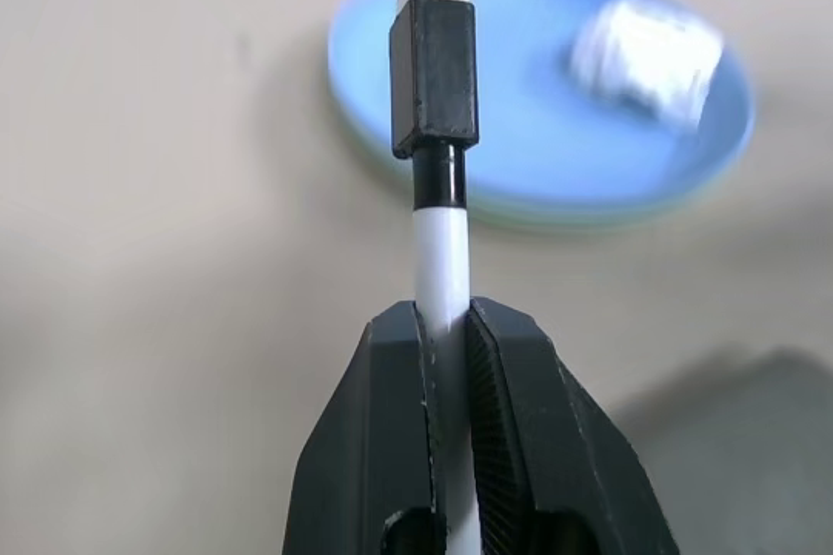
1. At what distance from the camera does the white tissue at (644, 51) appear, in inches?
10.8 in
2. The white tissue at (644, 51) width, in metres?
0.064 m
